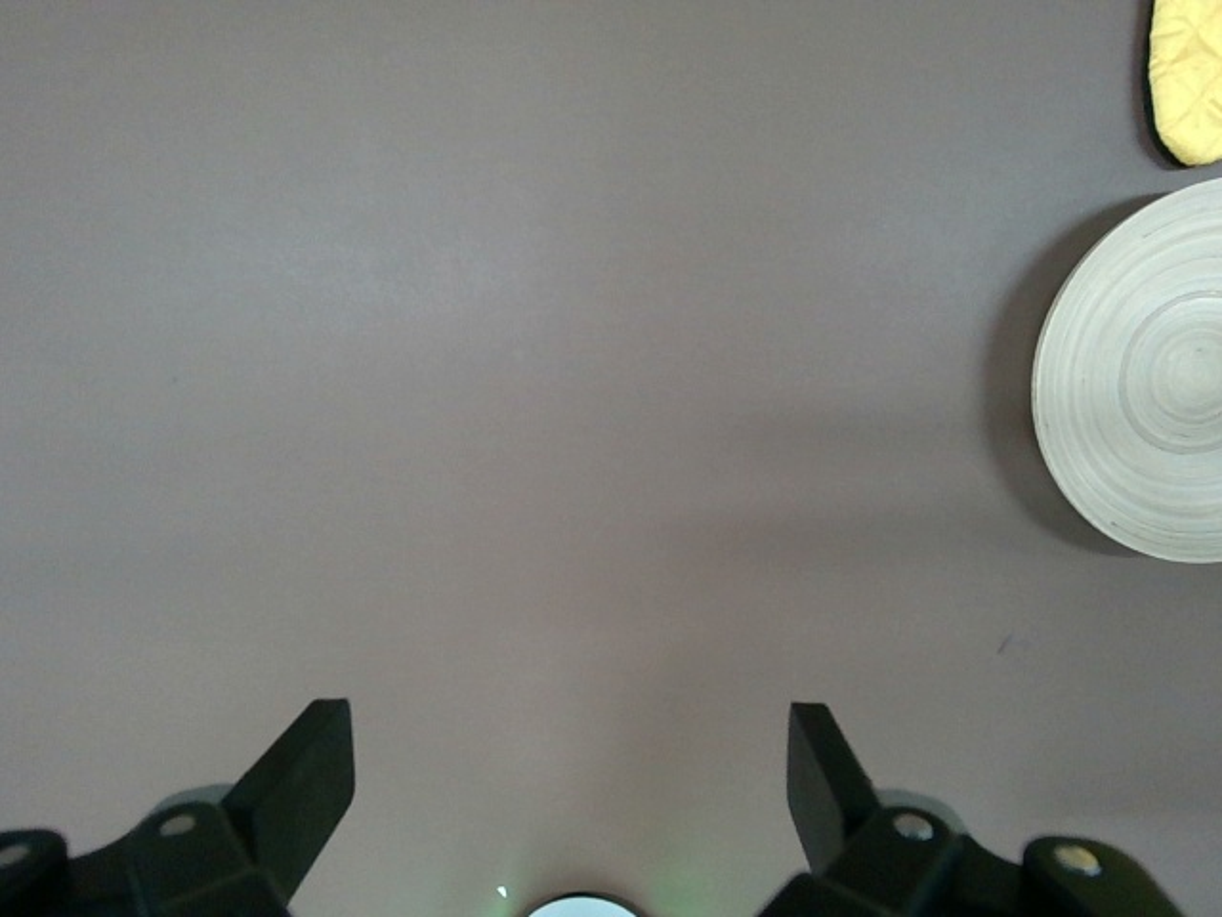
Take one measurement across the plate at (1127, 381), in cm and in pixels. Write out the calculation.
Actual span ≈ 25.5 cm
Opposite edges: (1127, 220), (1127, 545)
Span in pixels = 545 − 220 = 325 px
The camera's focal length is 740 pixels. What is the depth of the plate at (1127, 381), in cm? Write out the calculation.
Depth = focal length × actual span ÷ span in pixels = 740 × 25.5 ÷ 325 = 58.1 cm
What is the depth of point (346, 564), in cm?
64.5
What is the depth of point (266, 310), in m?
0.607
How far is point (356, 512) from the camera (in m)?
0.637
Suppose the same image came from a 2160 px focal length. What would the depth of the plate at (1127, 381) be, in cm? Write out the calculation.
Depth = focal length × actual span ÷ span in pixels = 2160 × 25.5 ÷ 325 = 169.5 cm
